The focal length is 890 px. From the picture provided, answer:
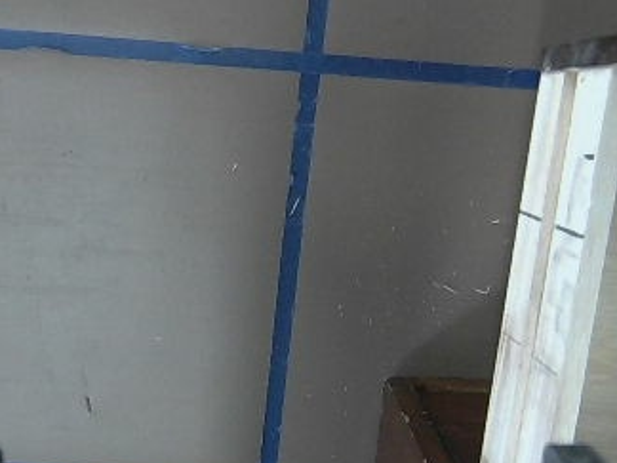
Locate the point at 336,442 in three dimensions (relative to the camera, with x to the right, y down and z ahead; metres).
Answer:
(0.015, 0.116, 0.494)

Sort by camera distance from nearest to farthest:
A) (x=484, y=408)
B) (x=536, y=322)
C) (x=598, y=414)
(x=536, y=322) → (x=598, y=414) → (x=484, y=408)

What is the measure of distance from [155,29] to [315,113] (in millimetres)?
89

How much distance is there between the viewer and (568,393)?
12.38 inches

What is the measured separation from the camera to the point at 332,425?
0.492 m

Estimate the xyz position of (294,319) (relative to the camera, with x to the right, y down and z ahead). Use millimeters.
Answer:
(-8, 47, 474)

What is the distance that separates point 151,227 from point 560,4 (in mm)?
229

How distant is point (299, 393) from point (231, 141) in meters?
0.142

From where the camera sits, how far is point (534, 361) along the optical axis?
1.102 feet

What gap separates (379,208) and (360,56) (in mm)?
78

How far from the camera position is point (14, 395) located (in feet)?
1.539

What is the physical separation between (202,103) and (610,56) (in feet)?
0.682

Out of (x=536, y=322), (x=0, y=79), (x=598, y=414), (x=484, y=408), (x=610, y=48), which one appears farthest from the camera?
(x=484, y=408)

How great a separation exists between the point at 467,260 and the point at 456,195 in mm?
35

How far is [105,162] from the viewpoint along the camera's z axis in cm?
44.4

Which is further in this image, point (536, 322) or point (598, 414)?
point (598, 414)

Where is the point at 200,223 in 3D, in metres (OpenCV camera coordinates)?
(-0.056, -0.004, 0.457)

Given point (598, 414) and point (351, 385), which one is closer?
point (598, 414)

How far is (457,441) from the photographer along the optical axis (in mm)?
442

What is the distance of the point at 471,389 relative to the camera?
0.478 m

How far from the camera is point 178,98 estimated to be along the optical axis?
1.443 feet

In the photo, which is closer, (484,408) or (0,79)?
(0,79)

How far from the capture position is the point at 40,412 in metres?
0.473
